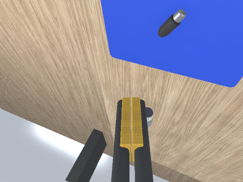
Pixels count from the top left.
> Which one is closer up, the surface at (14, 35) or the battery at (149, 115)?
battery at (149, 115)
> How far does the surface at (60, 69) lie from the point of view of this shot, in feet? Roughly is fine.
6
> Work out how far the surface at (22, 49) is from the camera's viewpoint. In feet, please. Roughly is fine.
6
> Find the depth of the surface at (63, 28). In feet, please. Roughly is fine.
4
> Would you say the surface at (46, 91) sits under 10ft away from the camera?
Yes.
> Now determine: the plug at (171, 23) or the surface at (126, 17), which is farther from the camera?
surface at (126, 17)
